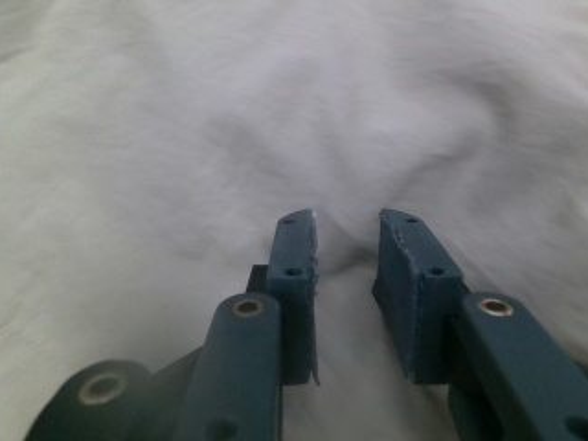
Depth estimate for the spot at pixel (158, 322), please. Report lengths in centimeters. The spot at pixel (158, 322) sits about 10.5 centimeters away.
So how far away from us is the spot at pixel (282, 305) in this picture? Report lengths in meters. Somewhere near 0.076 meters.
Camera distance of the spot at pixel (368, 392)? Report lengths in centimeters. Its depth is about 9.9 centimeters.
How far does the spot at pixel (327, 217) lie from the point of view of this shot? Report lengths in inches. 4.7 inches, roughly.
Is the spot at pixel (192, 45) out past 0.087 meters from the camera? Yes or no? Yes.
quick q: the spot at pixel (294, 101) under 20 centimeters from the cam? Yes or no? Yes.
